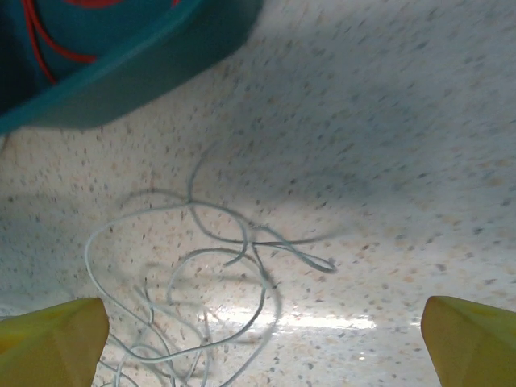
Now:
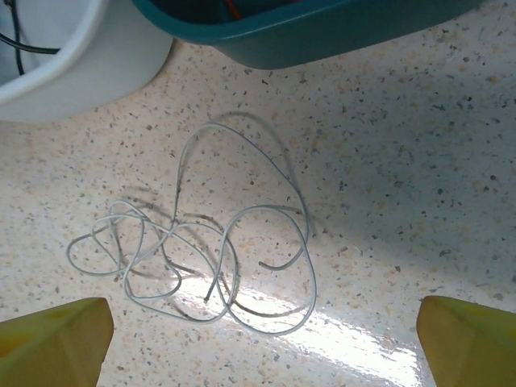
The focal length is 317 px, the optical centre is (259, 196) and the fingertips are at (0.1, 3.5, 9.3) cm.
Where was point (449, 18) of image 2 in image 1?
[227, 55]
